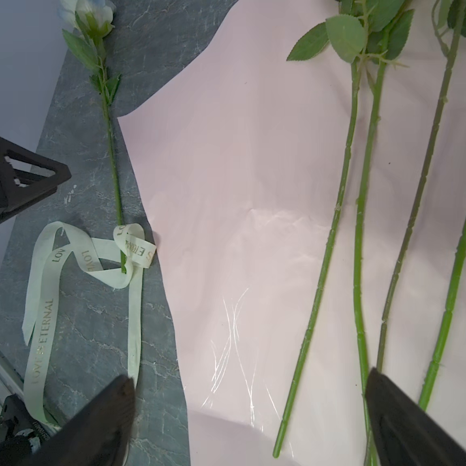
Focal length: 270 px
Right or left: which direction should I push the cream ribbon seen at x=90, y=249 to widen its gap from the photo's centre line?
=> Left
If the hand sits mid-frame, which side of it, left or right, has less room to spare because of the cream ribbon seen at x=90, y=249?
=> Left
